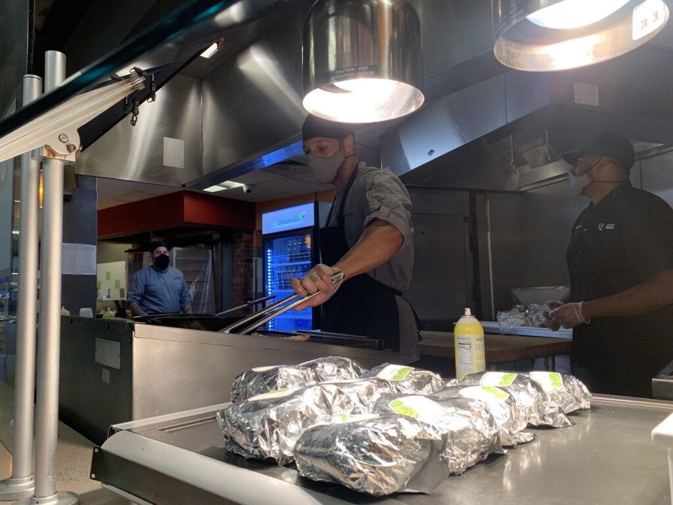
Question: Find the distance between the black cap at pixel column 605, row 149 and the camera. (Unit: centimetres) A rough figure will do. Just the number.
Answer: 223

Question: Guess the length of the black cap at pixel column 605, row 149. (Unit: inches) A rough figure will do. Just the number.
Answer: 10

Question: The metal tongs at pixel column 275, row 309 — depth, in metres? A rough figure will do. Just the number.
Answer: 1.43

